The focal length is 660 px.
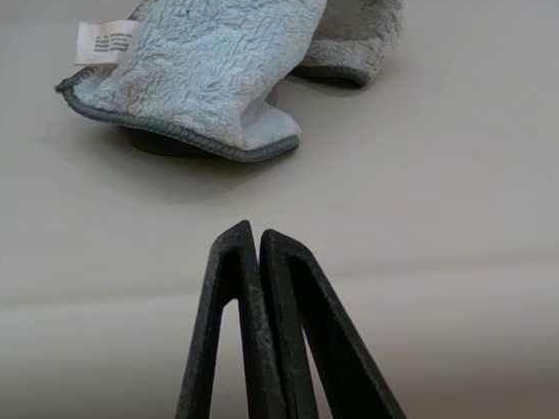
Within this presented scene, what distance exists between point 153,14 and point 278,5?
1.99 inches

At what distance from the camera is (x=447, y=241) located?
0.25 metres

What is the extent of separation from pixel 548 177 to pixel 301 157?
101mm

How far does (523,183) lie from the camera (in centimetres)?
27.6

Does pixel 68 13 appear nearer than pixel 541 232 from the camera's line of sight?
No

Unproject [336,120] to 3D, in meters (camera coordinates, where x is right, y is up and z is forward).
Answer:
(0.025, 0.041, 0.314)

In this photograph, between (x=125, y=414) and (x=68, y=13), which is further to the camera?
(x=68, y=13)

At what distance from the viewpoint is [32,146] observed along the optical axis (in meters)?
0.29

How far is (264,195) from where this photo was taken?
10.52 inches

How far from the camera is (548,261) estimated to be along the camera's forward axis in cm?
23.7

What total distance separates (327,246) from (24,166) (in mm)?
136

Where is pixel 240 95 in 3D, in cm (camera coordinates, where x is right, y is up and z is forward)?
(-1.6, 4.4, 25.9)

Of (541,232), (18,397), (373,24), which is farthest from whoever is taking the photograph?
(373,24)

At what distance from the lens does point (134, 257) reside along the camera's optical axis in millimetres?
236

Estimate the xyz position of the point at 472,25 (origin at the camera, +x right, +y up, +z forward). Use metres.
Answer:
(0.109, 0.104, 0.398)

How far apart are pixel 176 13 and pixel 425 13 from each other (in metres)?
0.20

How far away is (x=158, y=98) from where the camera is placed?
0.838ft

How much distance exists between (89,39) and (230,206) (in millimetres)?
96

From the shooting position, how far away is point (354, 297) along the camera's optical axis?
0.22 m

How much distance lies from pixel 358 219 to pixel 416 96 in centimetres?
10.3

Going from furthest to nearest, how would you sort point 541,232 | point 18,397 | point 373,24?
point 373,24 > point 541,232 > point 18,397

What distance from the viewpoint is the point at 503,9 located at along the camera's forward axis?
0.42 metres
